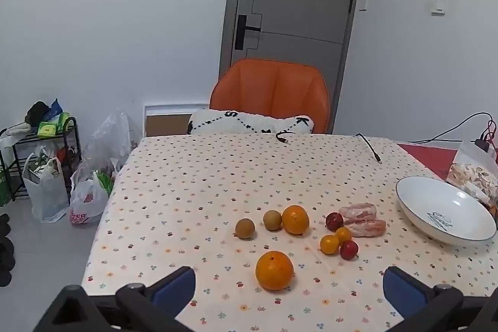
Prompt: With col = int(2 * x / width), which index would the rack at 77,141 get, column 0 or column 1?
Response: column 0

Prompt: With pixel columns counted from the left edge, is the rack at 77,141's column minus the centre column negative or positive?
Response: negative

